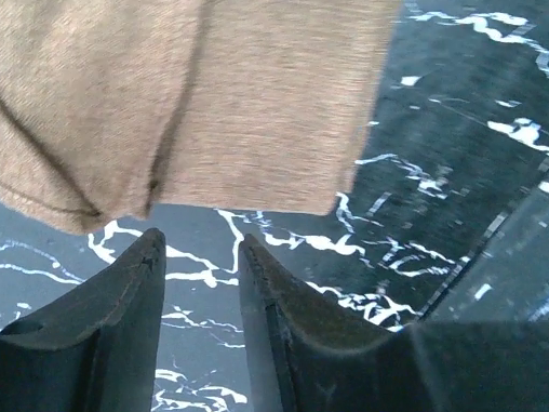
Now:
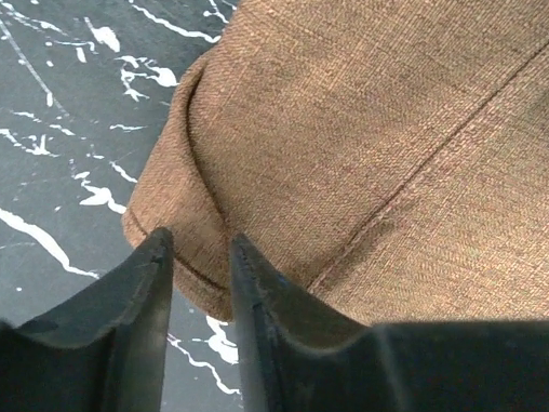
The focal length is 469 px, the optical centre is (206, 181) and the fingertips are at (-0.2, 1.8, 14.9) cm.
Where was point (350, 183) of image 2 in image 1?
[130, 99]
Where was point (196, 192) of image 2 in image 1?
[26, 147]
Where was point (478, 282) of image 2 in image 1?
[261, 142]
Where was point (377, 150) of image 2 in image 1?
[135, 67]
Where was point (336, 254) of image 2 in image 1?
[148, 153]
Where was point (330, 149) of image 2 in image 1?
[102, 79]
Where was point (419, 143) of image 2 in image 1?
[156, 51]
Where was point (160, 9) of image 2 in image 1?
out of view
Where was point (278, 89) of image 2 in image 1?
[37, 46]
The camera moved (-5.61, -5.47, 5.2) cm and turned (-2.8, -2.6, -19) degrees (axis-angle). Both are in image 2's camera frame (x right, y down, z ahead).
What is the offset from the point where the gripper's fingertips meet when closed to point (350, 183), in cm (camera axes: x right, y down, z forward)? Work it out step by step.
Same point in image 1: (130, 99)
Lens distortion: small
With the camera's turn undone = (130, 99) rotated by (2.8, 2.6, 19) degrees = (185, 59)
Shift in x = 185 - 350 = -165 px
Pixels from centre = 185 - 206 = -21 px
Depth = (focal length * move right - pixels from centre * move ahead) / shift = (469 * (-5.61) - (-21) * 5.2) / (-165) = (-2631.09 - (-109.2)) / (-165) = -2521.89 / (-165) = 15.3 cm
Right of the camera = (x - centre x) * depth / focal length = (350 - 206) * 15.3 / 469 = 4.7 cm
Down from the camera = (y - centre y) * depth / focal length = (183 - 181) * 15.3 / 469 = 0.1 cm
Offset = (right, down, depth) - fingertips = (4.7, 0.1, 15.3) - (-0.2, 1.8, 14.9) = (4.9, -1.7, 0.4) cm
Would closing now pinch that exact spot? no
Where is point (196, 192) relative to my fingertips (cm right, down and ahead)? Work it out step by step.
Same point in image 1: (26, 147)
Lens distortion: small
With the camera's turn undone = (26, 147) rotated by (2.8, 2.6, 19) degrees = (73, 72)
Shift in x = 73 - 196 = -123 px
Pixels from centre = 73 - 206 = -133 px
Depth = (focal length * move right - pixels from centre * move ahead) / shift = (469 * (-5.61) - (-133) * 5.2) / (-123) = (-2631.09 - (-691.6)) / (-123) = -1939.49 / (-123) = 15.8 cm
Right of the camera = (x - centre x) * depth / focal length = (196 - 206) * 15.8 / 469 = -0.3 cm
Down from the camera = (y - centre y) * depth / focal length = (192 - 181) * 15.8 / 469 = 0.4 cm
Offset = (right, down, depth) - fingertips = (-0.3, 0.4, 15.8) - (-0.2, 1.8, 14.9) = (-0.1, -1.4, 0.9) cm
Would closing now pinch that exact spot? no
